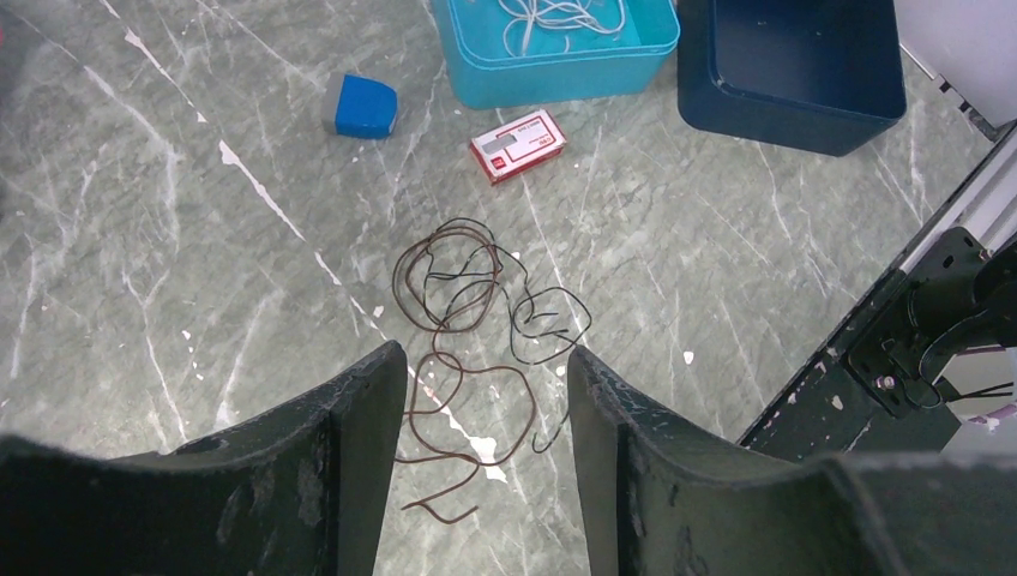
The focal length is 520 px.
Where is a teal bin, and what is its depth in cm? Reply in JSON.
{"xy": [581, 65], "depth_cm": 40.5}
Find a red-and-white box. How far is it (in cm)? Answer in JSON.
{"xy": [528, 141], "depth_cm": 41.5}
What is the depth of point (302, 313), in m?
0.367
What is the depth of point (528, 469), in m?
0.370
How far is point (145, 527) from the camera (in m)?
0.048
